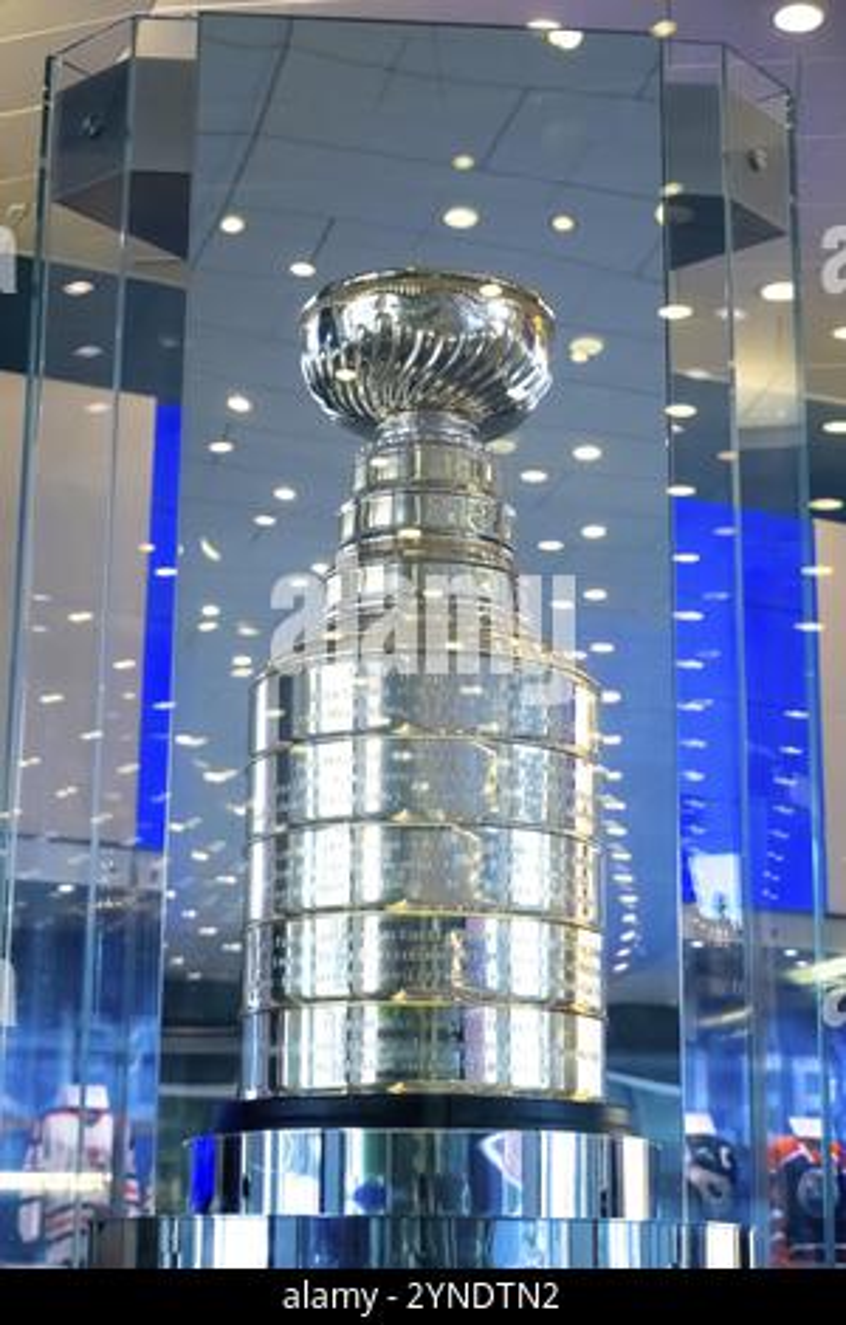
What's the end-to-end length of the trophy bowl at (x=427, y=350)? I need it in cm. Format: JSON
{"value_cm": 28.7}
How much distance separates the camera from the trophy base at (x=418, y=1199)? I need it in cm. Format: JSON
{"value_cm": 311.1}
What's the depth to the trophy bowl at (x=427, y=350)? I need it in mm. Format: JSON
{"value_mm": 3483}
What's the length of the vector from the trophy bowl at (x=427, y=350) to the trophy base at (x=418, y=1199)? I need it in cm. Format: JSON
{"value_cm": 98.9}
